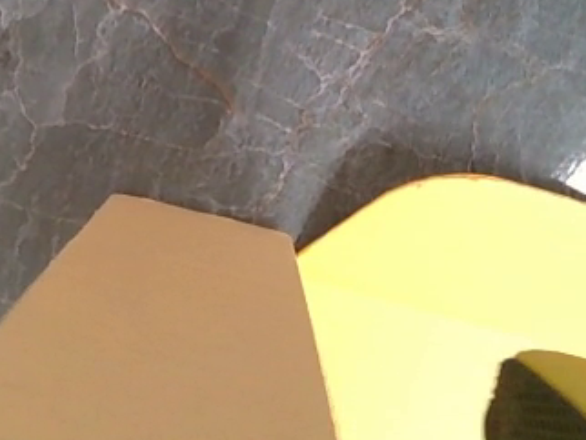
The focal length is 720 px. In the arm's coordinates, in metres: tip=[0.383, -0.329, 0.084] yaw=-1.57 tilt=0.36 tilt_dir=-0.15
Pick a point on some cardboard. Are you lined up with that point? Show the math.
Cardboard: pixel (144, 404)
Spot straight below the gripper: (211, 380)
Gap right in the picture ≈ -0.007 m
Gap up in the picture ≈ 0.007 m, ignoring height (the point only appears below the landing spot because of the viewpoint)
Picture right, in the arm's axes = (cos(yaw), sin(yaw)) = (cos(-1.57), sin(-1.57)) = (0.001, -1.000)
Picture up, in the arm's axes = (-sin(yaw), cos(yaw)) = (1.000, 0.001)
Move = gap right · picture right + gap up · picture up = -0.007 · (0.001, -1.000) + 0.007 · (1.000, 0.001) = (0.007, 0.007) m
Target = tip + move = (0.383, -0.329) + (0.007, 0.007) = (0.390, -0.322) m
Length of the move = √(0.007² + 0.007²) = 0.010 m
Lined up (within 0.02 m)? 0.010 < 0.02, so yes
